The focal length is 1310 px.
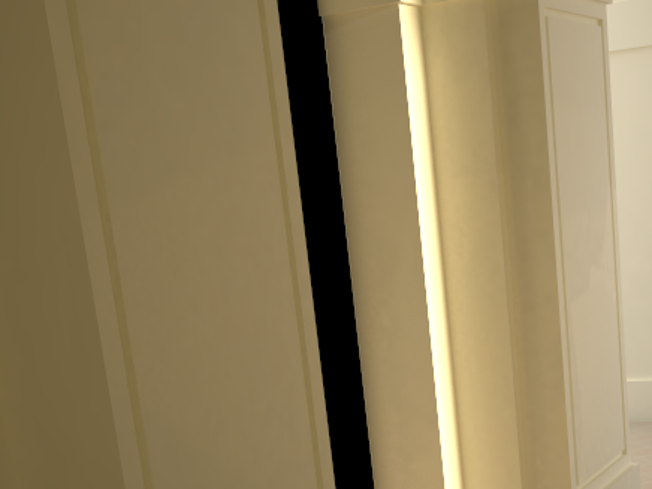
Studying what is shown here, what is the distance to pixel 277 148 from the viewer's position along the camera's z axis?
5.35m

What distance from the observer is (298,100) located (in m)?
8.35

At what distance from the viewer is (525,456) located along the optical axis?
27.5 ft

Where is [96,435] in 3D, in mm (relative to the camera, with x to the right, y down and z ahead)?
(-747, 610, 4263)

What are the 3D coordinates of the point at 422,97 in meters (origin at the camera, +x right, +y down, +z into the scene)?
(0.58, -0.85, 8.32)

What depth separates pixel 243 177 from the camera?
507 cm

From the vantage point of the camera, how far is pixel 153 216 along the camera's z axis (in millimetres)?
4541

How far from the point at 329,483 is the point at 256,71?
1639 mm

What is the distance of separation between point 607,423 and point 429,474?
4.95ft

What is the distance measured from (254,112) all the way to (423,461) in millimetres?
3683

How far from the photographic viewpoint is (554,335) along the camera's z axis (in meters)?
8.22

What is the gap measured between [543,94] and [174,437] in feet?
14.3

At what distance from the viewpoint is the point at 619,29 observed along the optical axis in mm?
13128

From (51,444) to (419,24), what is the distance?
467cm

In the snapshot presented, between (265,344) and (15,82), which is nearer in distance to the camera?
(15,82)

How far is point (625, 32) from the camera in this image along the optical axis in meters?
13.1

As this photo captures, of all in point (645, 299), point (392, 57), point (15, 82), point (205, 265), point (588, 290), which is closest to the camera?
point (15, 82)

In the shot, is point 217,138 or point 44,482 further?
point 217,138

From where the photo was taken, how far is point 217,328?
4.81 m

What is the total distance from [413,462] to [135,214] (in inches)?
168

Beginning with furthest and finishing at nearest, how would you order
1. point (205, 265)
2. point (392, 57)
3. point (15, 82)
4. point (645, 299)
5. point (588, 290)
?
1. point (645, 299)
2. point (588, 290)
3. point (392, 57)
4. point (205, 265)
5. point (15, 82)

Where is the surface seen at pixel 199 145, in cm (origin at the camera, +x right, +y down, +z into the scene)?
(-44, -33, 483)
